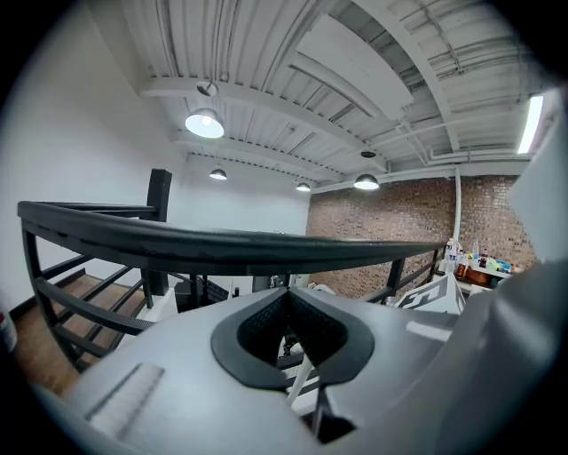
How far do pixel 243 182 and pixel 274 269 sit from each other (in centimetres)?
540.9

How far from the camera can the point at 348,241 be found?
31.0 centimetres

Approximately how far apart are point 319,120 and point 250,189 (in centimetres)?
379.3

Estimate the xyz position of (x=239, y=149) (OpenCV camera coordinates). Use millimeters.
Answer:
(-1285, -2098, 3330)

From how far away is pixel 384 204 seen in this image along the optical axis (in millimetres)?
3206

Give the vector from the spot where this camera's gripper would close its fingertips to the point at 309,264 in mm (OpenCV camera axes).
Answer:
(42, 28, 160)

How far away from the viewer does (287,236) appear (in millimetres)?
254

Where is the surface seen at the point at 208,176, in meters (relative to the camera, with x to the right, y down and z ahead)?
(-2.917, -1.842, 4.488)

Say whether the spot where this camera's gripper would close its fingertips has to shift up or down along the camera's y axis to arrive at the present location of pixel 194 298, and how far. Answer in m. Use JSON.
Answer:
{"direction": "down", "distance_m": 1.485}

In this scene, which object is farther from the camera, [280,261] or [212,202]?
[212,202]

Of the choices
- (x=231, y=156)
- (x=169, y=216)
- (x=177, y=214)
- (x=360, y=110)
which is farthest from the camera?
(x=231, y=156)

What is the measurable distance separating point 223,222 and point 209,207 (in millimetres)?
762

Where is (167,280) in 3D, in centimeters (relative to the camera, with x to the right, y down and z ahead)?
(-121.2, 56.7, 105.3)

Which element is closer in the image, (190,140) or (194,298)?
(194,298)

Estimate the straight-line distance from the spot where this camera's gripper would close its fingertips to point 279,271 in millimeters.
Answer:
141

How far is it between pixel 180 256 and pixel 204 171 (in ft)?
18.146

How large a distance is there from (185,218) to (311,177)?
5503 millimetres

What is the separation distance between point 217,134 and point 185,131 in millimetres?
2562

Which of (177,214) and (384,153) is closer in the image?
(384,153)

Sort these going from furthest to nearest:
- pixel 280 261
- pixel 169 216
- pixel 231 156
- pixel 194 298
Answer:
pixel 231 156
pixel 169 216
pixel 194 298
pixel 280 261

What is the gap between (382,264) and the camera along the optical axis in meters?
3.101

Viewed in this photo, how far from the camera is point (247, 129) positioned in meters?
2.771

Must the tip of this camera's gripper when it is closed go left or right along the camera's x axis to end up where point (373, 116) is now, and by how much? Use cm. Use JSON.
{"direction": "right", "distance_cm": 129.0}

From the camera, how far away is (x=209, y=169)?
4469 mm

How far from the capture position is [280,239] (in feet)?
0.790

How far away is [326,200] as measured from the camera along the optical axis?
5555 millimetres

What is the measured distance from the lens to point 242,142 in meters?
3.338
